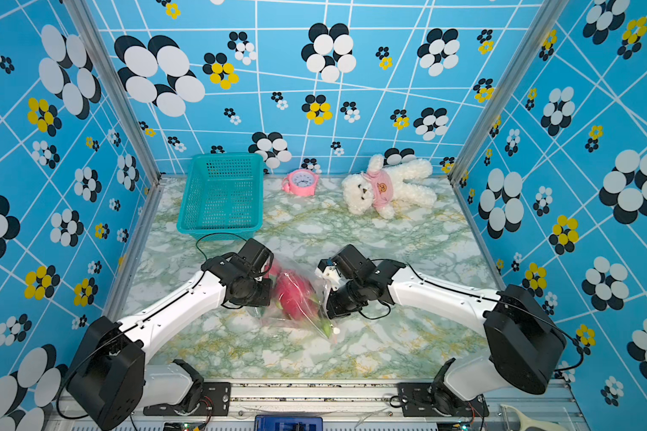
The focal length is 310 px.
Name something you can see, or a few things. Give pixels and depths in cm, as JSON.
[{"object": "pink alarm clock", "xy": [300, 182], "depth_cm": 117.8}]
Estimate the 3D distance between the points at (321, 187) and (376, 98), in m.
0.366
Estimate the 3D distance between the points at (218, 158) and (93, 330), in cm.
82.2
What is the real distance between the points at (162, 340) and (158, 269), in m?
0.556
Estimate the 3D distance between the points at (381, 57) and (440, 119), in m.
0.321
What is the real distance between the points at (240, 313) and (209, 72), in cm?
72.0
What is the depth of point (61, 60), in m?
0.757
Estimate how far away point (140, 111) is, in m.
1.046
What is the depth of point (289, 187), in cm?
117.7
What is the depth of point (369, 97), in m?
1.024
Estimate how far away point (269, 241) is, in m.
1.044
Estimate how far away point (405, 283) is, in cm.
57.9
